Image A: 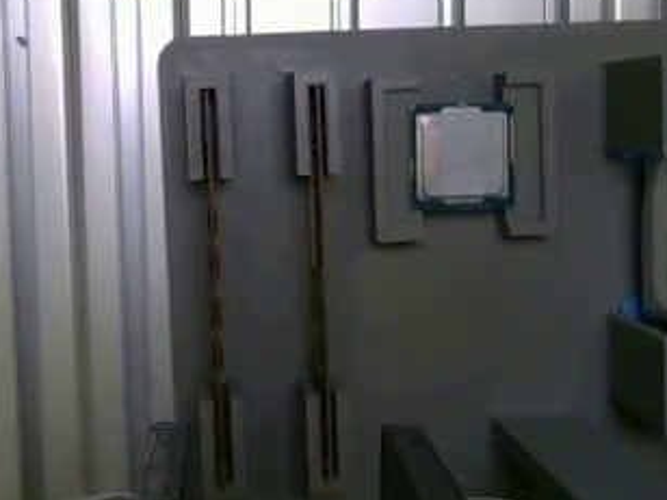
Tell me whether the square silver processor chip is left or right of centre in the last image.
right
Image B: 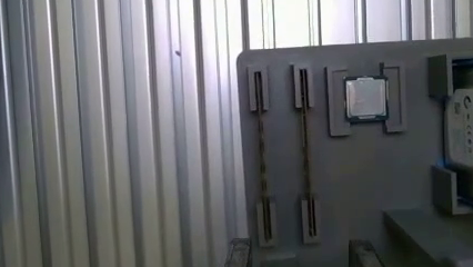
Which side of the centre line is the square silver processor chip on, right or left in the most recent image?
right
